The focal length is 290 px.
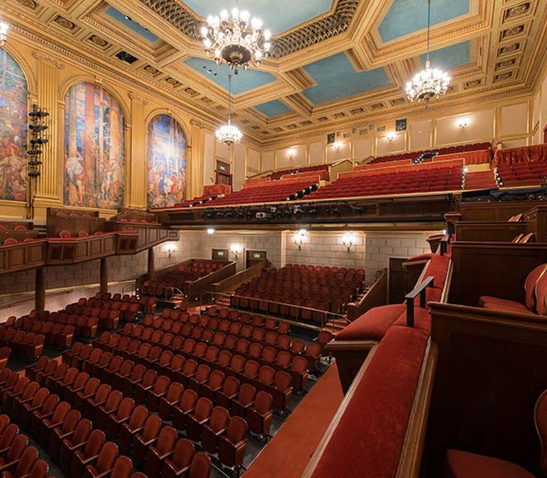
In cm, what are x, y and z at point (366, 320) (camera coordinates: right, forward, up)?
(50, 155, -44)

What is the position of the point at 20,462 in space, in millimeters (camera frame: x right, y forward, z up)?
(-2181, 2500, -1928)

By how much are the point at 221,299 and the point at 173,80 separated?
24.4 ft

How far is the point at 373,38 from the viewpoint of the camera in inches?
299

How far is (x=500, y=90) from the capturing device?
9.26 metres

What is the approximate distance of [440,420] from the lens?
1.10 m

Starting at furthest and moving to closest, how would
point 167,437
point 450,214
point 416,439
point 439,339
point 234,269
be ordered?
point 234,269, point 450,214, point 167,437, point 439,339, point 416,439

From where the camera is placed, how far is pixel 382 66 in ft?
28.2

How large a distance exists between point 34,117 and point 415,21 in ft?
31.3

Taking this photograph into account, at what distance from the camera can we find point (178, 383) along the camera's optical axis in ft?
11.3

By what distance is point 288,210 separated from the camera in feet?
24.9

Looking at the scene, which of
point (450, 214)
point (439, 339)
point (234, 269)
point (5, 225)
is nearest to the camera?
point (439, 339)

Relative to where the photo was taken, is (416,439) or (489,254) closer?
(416,439)

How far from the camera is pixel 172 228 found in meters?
9.62

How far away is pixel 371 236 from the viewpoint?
841cm

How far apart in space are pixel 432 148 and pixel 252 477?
1131cm

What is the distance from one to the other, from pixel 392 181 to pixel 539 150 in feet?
11.3

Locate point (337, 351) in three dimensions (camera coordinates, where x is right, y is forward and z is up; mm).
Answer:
(310, 1412, -546)

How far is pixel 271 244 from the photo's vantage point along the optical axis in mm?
10047

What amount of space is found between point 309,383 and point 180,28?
869cm

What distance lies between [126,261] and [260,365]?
6763 millimetres

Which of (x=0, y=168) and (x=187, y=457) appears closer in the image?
(x=187, y=457)
